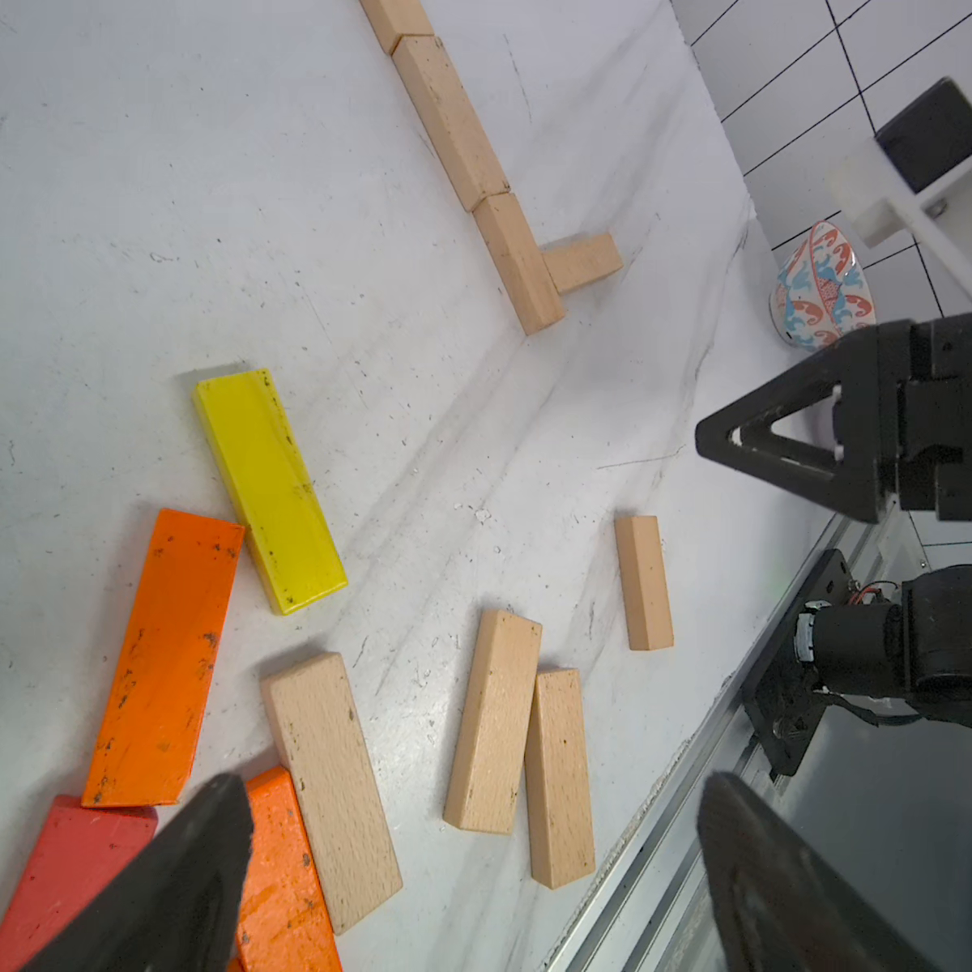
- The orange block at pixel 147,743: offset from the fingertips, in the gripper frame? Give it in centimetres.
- 10.1 cm left, then 5.9 cm down, then 5.9 cm forward
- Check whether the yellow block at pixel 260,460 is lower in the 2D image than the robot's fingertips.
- no
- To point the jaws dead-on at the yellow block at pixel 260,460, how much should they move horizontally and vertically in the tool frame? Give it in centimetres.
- 7.8 cm left, then 0.2 cm up
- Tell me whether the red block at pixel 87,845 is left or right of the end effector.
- left
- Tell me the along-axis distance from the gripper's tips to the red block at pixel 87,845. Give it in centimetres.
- approximately 3.8 cm
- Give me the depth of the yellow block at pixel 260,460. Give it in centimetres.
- approximately 21.1 cm
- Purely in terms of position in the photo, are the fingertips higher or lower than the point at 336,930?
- higher
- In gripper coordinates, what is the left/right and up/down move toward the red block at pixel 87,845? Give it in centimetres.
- 11.2 cm left, then 7.4 cm down
